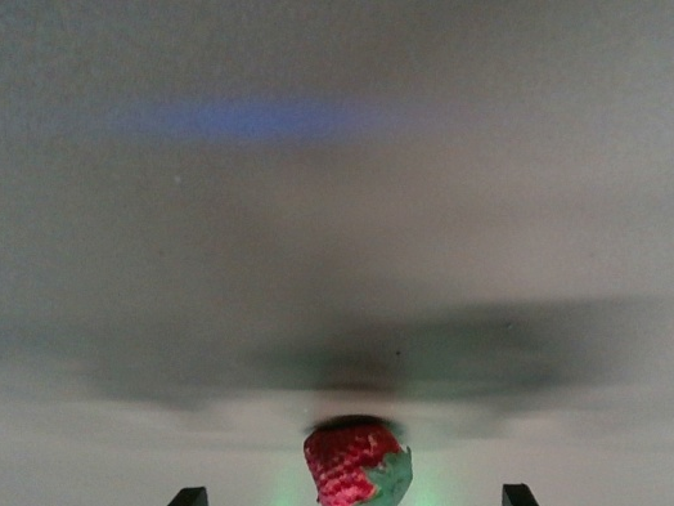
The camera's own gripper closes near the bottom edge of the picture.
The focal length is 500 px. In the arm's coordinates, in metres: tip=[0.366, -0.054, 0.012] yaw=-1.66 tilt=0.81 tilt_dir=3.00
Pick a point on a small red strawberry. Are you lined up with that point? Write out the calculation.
Small red strawberry: pixel (358, 462)
Where the gripper would land, going straight down: (356, 492)
Error right in the picture ≈ 0.001 m
Error up in the picture ≈ 0.019 m
Picture right, in the arm's axes = (cos(yaw), sin(yaw)) = (cos(-1.66), sin(-1.66)) = (-0.089, -0.996)
Picture up, in the arm's axes = (-sin(yaw), cos(yaw)) = (0.996, -0.089)
Move = error right · picture right + error up · picture up = 0.001 · (-0.089, -0.996) + 0.019 · (0.996, -0.089) = (0.019, -0.003) m
Goal = tip + move = (0.366, -0.054) + (0.019, -0.003) = (0.385, -0.057) m
Length of the move = √(0.019² + (-0.003)²) = 0.019 m
Lined up (within 0.02 m)? 0.019 < 0.02, so yes
